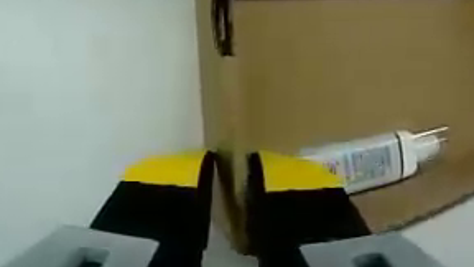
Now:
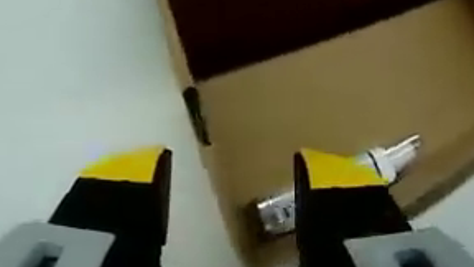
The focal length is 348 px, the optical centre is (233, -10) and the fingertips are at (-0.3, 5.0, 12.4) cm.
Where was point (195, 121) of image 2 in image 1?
[217, 24]
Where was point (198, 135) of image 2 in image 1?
[217, 42]
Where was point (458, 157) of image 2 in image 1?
out of view
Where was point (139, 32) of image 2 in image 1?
out of view
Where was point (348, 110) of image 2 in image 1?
[380, 78]
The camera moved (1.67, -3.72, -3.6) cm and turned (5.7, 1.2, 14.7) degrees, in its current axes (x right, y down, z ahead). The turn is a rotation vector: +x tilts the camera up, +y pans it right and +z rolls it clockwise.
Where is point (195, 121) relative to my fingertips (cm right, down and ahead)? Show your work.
In image 1: (217, 24)
Lens distortion: too large to triangulate
Depth ≈ 15.6 cm
Right of the camera ≈ -1.8 cm
Down from the camera ≈ 6.2 cm
Offset = (right, down, depth) - fingertips = (-1.8, 6.2, 15.6) - (-0.3, 5.0, 12.4) = (-1.5, 1.2, 3.2) cm
Would closing now pinch that exact spot? no
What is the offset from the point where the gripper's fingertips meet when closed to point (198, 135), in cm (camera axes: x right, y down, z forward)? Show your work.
In image 1: (217, 42)
Lens distortion: too large to triangulate
Depth ≈ 15.2 cm
Right of the camera ≈ -1.6 cm
Down from the camera ≈ 6.8 cm
Offset = (right, down, depth) - fingertips = (-1.6, 6.8, 15.2) - (-0.3, 5.0, 12.4) = (-1.3, 1.8, 2.8) cm
Would closing now pinch that exact spot? no
